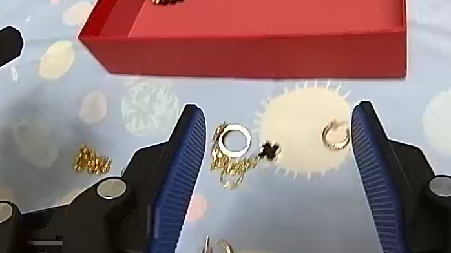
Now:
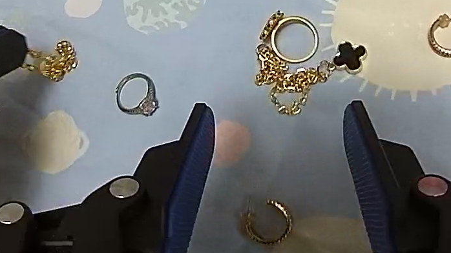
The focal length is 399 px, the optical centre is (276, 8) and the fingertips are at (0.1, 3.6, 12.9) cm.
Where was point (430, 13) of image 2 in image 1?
[324, 120]
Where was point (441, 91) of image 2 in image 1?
[328, 173]
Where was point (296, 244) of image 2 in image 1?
out of view
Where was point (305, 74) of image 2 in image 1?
[241, 162]
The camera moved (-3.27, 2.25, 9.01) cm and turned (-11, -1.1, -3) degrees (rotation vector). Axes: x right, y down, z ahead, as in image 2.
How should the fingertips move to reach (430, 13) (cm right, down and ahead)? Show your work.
Match in image 1: (324, 120)
Lens distortion: small
With the camera's turn undone = (324, 120) rotated by (11, 1.1, 3) degrees = (326, 43)
Shift in x = 326 - 430 = -104 px
Pixels from centre = 326 - 276 = 50 px
Depth = (focal length × move right - pixels from centre × move ahead) / shift = (399 × (-3.27) - 50 × 9.01) / (-104) = (-1304.73 - 450.5) / (-104) = -1755.23 / (-104) = 16.9 cm
Right of the camera ≈ 6.8 cm
Down from the camera ≈ 0.3 cm
Offset = (right, down, depth) - fingertips = (6.8, 0.3, 16.9) - (0.1, 3.6, 12.9) = (6.7, -3.3, 4.0) cm
Would closing now pinch that exact spot? no
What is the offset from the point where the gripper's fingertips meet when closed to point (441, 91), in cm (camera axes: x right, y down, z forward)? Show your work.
Match in image 1: (328, 173)
Lens distortion: significant, but it mostly cancels in the depth
With the camera's turn undone = (328, 173) rotated by (11, 1.1, 3) degrees = (326, 92)
Shift in x = 326 - 441 = -115 px
Pixels from centre = 326 - 276 = 50 px
Depth = (focal length × move right - pixels from centre × move ahead) / shift = (399 × (-3.27) - 50 × 9.01) / (-115) = (-1304.73 - 450.5) / (-115) = -1755.23 / (-115) = 15.3 cm
Right of the camera ≈ 6.8 cm
Down from the camera ≈ 3.5 cm
Offset = (right, down, depth) - fingertips = (6.8, 3.5, 15.3) - (0.1, 3.6, 12.9) = (6.7, -0.1, 2.4) cm
Would closing now pinch that exact spot? no
